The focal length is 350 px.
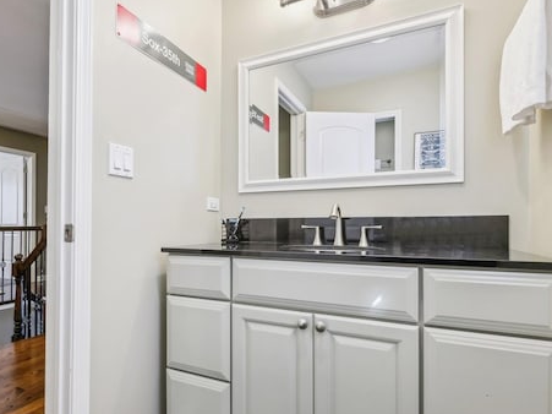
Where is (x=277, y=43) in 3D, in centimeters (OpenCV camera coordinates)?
(0, -88, 186)

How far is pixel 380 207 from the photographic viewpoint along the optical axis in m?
1.67

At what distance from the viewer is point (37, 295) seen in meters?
3.60

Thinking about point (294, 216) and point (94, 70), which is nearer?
point (94, 70)

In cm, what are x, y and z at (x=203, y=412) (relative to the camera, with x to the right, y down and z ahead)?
(-28, 77, 130)

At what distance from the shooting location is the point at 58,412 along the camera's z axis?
3.47 feet

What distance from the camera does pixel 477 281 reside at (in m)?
1.01

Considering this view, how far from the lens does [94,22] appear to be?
113 centimetres

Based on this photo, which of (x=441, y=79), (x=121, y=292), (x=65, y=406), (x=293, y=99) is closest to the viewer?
(x=65, y=406)

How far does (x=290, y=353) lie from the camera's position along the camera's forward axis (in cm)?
119

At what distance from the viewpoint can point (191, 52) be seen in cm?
171

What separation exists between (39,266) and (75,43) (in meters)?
5.20

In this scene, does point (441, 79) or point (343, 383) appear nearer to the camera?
point (343, 383)

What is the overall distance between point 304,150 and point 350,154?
0.78 feet

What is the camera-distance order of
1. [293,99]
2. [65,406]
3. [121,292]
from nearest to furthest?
[65,406], [121,292], [293,99]

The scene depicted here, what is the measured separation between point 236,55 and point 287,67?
309mm

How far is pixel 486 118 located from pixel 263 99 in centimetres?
103

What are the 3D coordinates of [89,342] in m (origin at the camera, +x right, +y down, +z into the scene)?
(-0.63, 0.46, 1.12)

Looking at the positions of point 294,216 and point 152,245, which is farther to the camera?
point 294,216

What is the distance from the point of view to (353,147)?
1.74 metres

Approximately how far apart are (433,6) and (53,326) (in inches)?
77.9

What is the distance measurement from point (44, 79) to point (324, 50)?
3.18 meters

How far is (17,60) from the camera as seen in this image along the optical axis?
293cm
